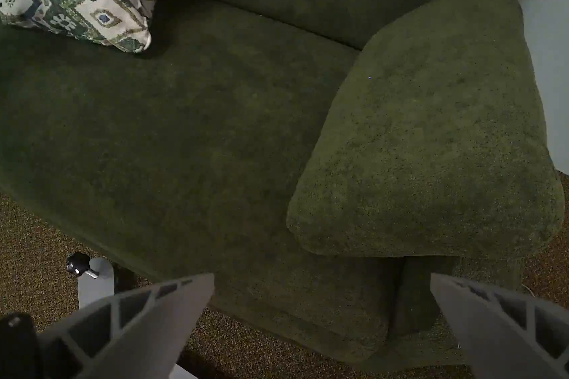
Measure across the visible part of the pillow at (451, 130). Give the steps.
Actual size ≈ 27.4 cm
Edge pixels: (307, 163), (542, 110)
Apparent size = sqrt((542 - 307)^2 + (163 - 110)^2) = 241 px
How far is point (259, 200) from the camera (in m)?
0.47
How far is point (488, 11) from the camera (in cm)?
41.7
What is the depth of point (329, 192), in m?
0.36
